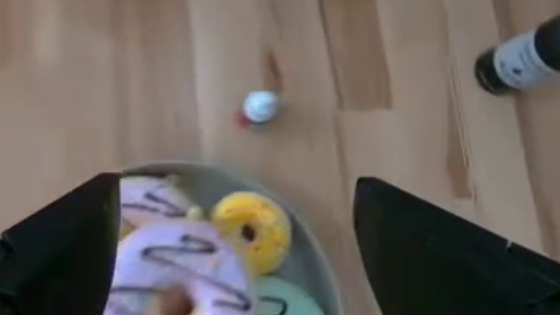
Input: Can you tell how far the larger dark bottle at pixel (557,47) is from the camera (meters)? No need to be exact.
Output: Depth: 0.30 meters.
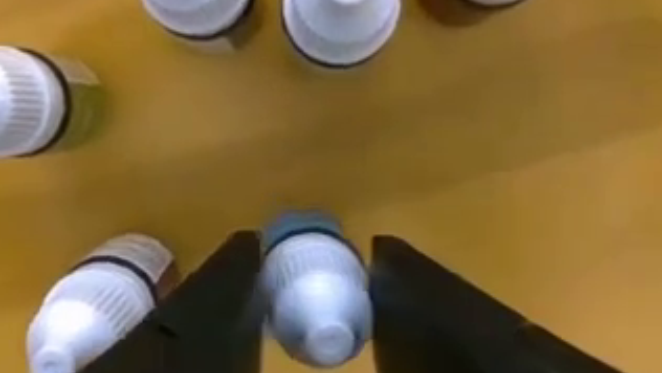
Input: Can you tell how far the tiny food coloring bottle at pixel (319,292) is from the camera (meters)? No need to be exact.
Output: Depth: 0.10 meters.
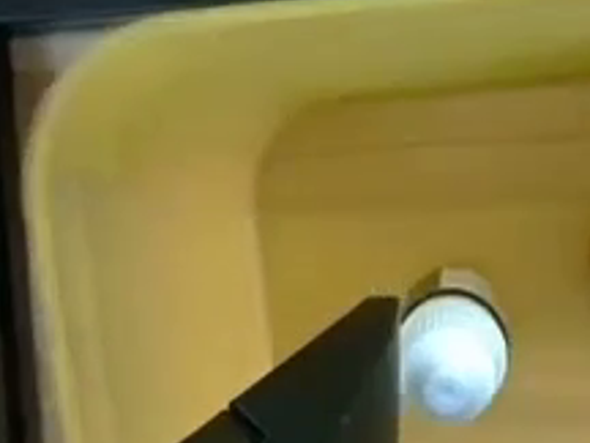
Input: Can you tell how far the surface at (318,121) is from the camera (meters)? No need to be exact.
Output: Depth: 0.17 meters.
